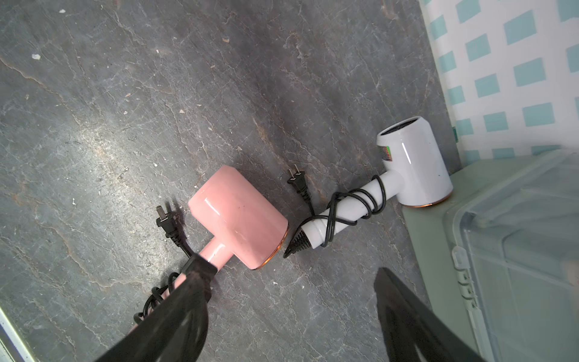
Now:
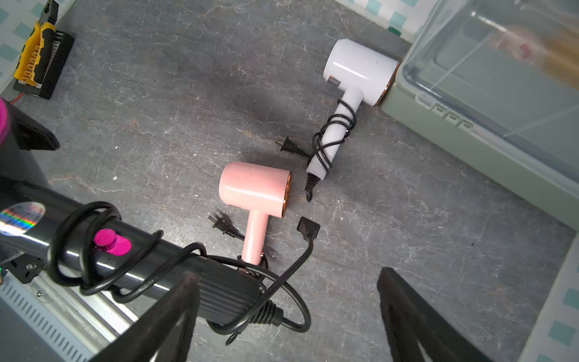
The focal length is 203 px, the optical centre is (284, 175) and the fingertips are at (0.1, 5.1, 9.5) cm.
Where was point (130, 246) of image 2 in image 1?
out of view
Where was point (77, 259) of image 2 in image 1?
out of view
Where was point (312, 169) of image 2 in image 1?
[309, 233]
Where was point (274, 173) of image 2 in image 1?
[270, 217]
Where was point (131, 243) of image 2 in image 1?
out of view
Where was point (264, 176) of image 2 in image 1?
[257, 217]
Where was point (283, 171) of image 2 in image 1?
[281, 219]
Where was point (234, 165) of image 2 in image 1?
[229, 176]
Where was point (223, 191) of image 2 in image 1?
[199, 203]
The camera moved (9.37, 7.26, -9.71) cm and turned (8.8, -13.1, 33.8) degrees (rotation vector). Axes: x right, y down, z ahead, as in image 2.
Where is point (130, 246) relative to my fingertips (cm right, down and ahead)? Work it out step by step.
Match in image 1: out of view, so can't triangulate
Estimated depth ≈ 15.4 cm
Right of the camera ≈ -11.7 cm
Down from the camera ≈ 5.0 cm
From the fingertips = (right, down, depth) − fingertips = (-11.7, 5.0, 15.4) − (0.1, 5.1, 9.5) = (-11.8, -0.1, 5.9) cm
Is that point where the fingertips would close? no
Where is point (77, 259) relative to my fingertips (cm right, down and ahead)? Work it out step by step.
Match in image 1: out of view, so can't triangulate
Estimated depth ≈ 14.1 cm
Right of the camera ≈ -14.4 cm
Down from the camera ≈ 5.5 cm
From the fingertips = (right, down, depth) − fingertips = (-14.4, 5.5, 14.1) − (0.1, 5.1, 9.5) = (-14.5, 0.4, 4.6) cm
Is that point where the fingertips would close? no
